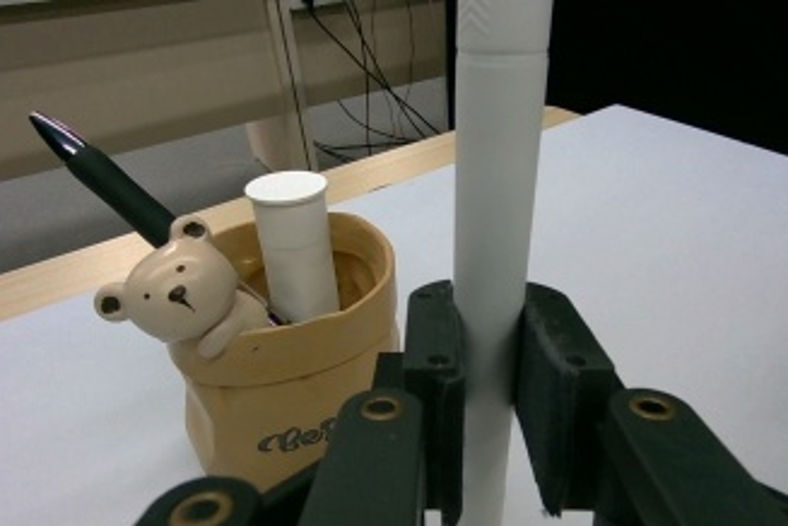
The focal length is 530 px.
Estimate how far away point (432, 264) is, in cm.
30.9
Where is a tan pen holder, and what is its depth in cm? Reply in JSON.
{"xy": [268, 392], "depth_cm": 15.8}
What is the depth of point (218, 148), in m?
2.340
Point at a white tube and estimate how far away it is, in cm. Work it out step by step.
Position in the image: (285, 194)
Endpoints: (262, 249), (329, 243)
Apparent span = √((329 − 262)² + (249 − 243)²) = 67 px
Real span ≈ 2.2 cm
Distance = focal length × real span ÷ apparent span = 530 × 2.2 ÷ 67 = 17.4 cm
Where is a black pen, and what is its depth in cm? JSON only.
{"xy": [95, 170], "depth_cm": 15.8}
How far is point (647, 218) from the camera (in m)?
0.342
